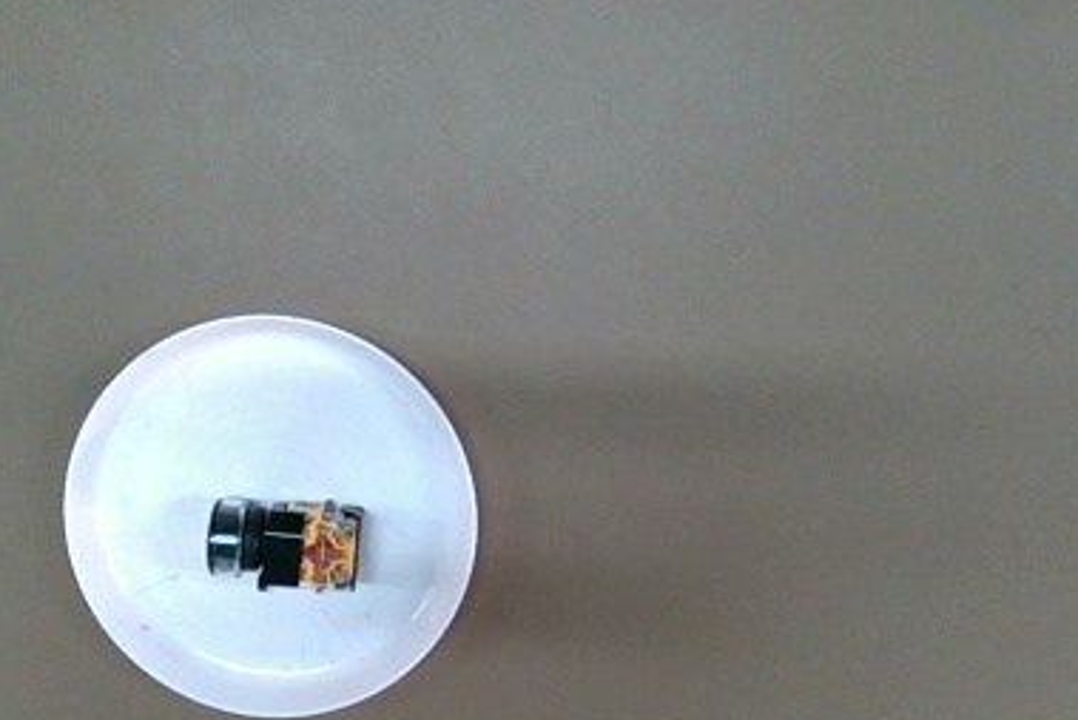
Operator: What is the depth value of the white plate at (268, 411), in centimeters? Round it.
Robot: The camera is 49cm from the white plate at (268, 411).
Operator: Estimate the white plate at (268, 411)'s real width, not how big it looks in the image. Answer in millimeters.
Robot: It measures about 185mm.
